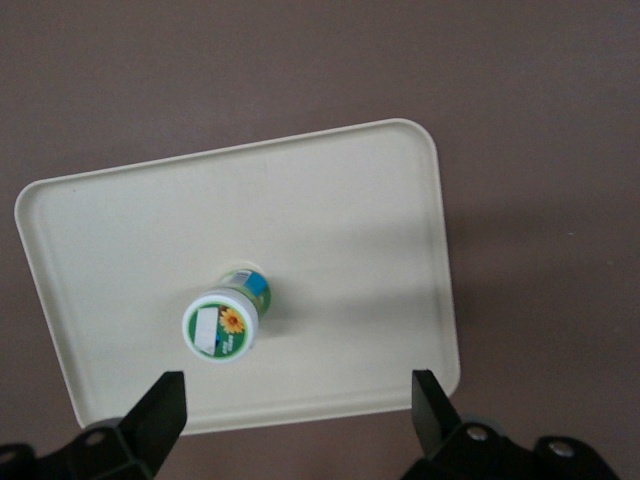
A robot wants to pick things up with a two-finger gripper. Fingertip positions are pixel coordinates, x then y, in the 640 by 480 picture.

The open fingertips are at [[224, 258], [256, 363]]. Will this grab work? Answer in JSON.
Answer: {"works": true}

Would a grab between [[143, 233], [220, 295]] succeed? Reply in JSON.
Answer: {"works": false, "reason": "finger_hits_object"}

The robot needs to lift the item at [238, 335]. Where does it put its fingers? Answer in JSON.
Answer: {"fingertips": [[189, 286], [267, 342]]}

